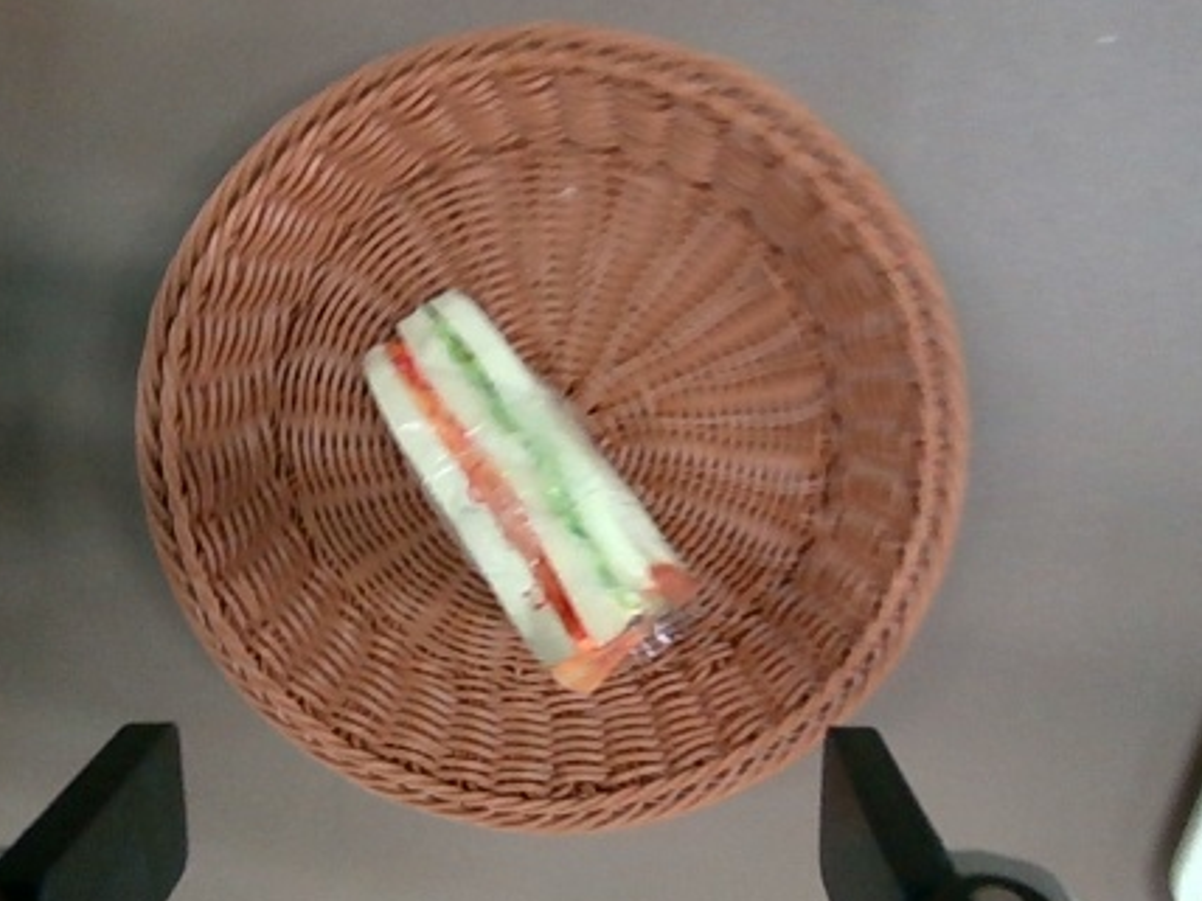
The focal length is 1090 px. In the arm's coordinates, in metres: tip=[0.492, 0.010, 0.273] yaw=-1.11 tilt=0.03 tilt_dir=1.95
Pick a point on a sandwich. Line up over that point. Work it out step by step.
Sandwich: at (523, 495)
Where the gripper would land: (567, 461)
Gap right in the image: about -0.014 m
Gap up in the image: about -0.010 m
Image right, in the arm's axes = (cos(yaw), sin(yaw)) = (cos(-1.11), sin(-1.11)) = (0.445, -0.896)
Image up, in the arm's axes = (-sin(yaw), cos(yaw)) = (0.896, 0.445)
Move = gap right * image right + gap up * image up = -0.014 * (0.445, -0.896) + (-0.010) * (0.896, 0.445) = (-0.015, 0.008) m
Target = tip + move = (0.492, 0.010) + (-0.015, 0.008) = (0.477, 0.018) m
Distance to move = sqrt((-0.015)^2 + 0.008^2) = 0.017 m
Lined up before the move (within 0.02 m)? 0.017 < 0.02, so yes
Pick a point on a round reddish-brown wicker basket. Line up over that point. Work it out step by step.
Round reddish-brown wicker basket: at (779, 270)
Where the gripper would land: (567, 461)
Gap right in the image: about 0.077 m
Gap up in the image: about 0.057 m
Image right, in the arm's axes = (cos(yaw), sin(yaw)) = (cos(-1.11), sin(-1.11)) = (0.445, -0.896)
Image up, in the arm's axes = (-sin(yaw), cos(yaw)) = (0.896, 0.445)
Move = gap right * image right + gap up * image up = 0.077 * (0.445, -0.896) + 0.057 * (0.896, 0.445) = (0.085, -0.044) m
Target = tip + move = (0.492, 0.010) + (0.085, -0.044) = (0.577, -0.034) m
Distance to move = sqrt(0.085^2 + (-0.044)^2) = 0.096 m
Lined up before the move (within 0.02 m)? 0.096 >= 0.02, so no
